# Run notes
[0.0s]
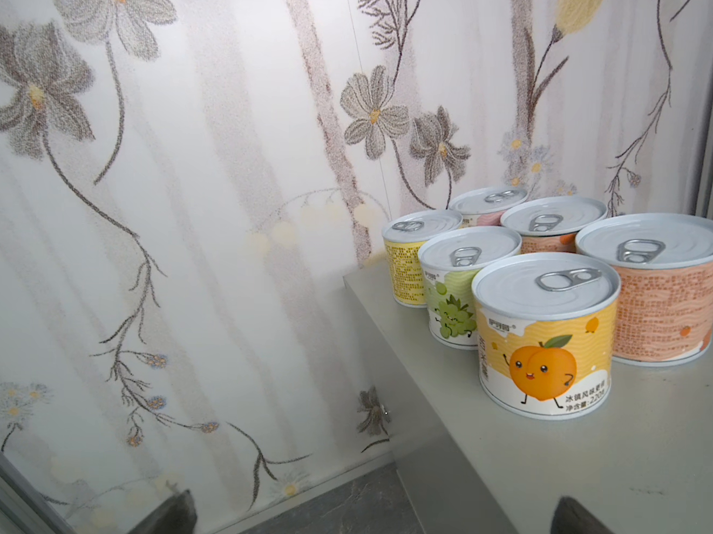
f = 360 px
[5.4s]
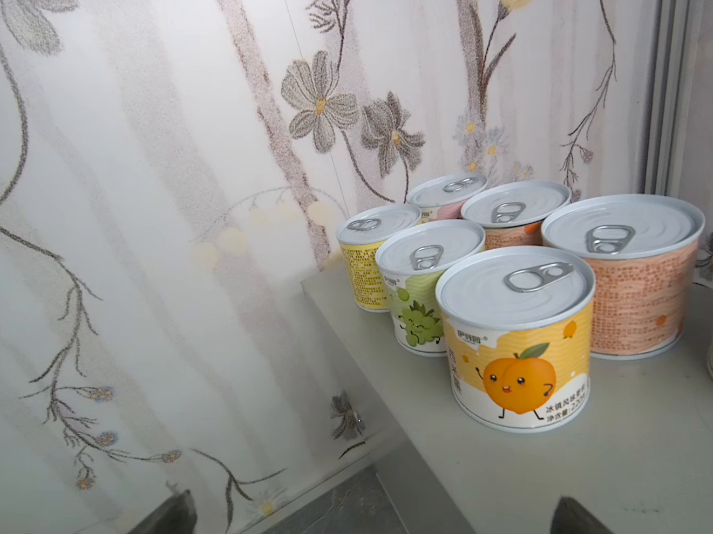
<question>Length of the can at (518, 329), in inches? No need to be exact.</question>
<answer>Maybe 4 inches.</answer>
